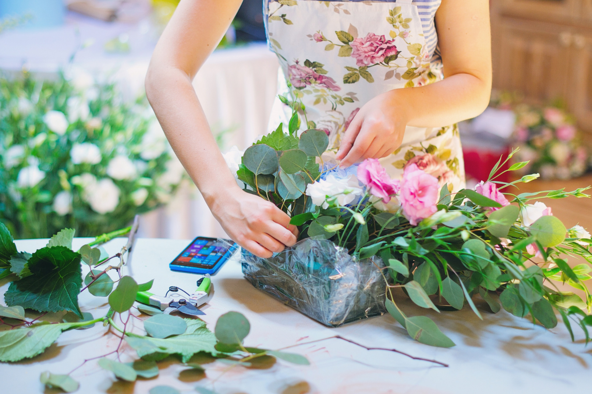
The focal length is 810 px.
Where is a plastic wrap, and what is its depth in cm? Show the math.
Location: (320, 281)
Edge pixels: (241, 261), (384, 296)
Size in the image = √((384 − 241)² + (296 − 261)²) = 147 px
Physical size ≈ 19.5 cm
Distance from the camera = focal length × physical size / size in the image = 810 × 19.5 / 147 = 107.4 cm
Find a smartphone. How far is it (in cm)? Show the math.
Location: (203, 255)
Edge pixels: (169, 266), (238, 245)
Size in the image = √((238 − 169)² + (266 − 245)²) = 72 px
Physical size ≈ 11.1 cm
Distance from the camera = focal length × physical size / size in the image = 810 × 11.1 / 72 = 124.9 cm
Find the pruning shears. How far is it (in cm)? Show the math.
Location: (180, 299)
Edge pixels: (136, 300), (210, 294)
Size in the image = √((210 − 136)² + (300 − 294)²) = 74 px
Physical size ≈ 10.3 cm
Distance from the camera = focal length × physical size / size in the image = 810 × 10.3 / 74 = 112.7 cm
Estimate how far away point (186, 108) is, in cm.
123.4
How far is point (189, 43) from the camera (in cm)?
130.1
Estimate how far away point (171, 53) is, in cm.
129.1
